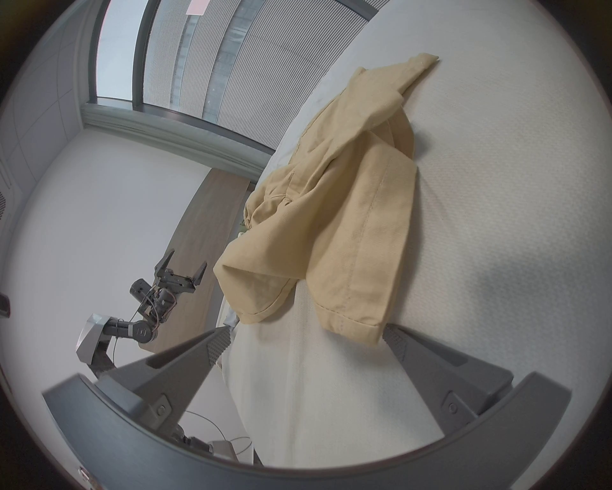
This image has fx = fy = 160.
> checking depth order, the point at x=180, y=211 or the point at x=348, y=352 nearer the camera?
That would be the point at x=348, y=352.
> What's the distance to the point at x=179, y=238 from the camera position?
987 millimetres from the camera.
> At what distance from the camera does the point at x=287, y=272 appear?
Estimated at 133 millimetres.
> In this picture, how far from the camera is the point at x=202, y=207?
I'd estimate 1157 millimetres.
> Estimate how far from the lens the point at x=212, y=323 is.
The point at x=212, y=323 sits about 877 millimetres away.
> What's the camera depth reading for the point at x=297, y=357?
Looks like 140 millimetres.
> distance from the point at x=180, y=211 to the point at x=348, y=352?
Looks like 1469 millimetres.
